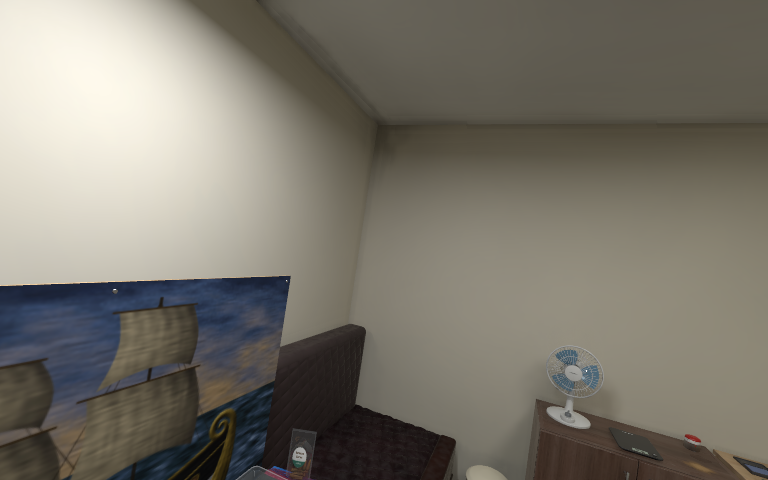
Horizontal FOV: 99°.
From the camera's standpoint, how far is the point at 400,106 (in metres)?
2.171

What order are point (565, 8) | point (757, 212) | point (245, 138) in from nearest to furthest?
point (565, 8) → point (245, 138) → point (757, 212)

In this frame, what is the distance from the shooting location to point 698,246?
5.851 feet

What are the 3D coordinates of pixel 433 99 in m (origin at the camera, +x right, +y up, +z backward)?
(0.299, 0.849, -2.006)

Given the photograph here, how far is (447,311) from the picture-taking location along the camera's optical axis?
2252 millimetres

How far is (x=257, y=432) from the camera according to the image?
1.142 m

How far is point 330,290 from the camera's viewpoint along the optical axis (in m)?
2.219

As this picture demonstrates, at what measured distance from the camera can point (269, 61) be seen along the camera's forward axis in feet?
4.842

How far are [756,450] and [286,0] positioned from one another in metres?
3.018

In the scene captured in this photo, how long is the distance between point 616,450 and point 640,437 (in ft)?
0.808

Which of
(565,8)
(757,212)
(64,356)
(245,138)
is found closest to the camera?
(64,356)

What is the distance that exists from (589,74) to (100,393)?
6.745 feet

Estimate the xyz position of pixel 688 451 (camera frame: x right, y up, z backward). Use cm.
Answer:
(149.4, -103.8, -162.8)

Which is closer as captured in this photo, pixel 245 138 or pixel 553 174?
pixel 245 138

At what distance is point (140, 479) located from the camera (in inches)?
30.67

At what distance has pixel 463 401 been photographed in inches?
85.39

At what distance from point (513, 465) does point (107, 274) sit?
2.310 m

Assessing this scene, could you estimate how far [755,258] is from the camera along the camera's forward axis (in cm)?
169.5

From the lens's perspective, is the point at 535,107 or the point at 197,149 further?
the point at 535,107

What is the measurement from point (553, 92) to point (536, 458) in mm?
1851

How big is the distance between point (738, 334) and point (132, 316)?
2.571 m

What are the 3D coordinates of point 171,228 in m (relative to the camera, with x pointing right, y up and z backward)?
(-0.744, 0.040, -1.161)

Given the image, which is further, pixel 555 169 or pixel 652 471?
pixel 555 169
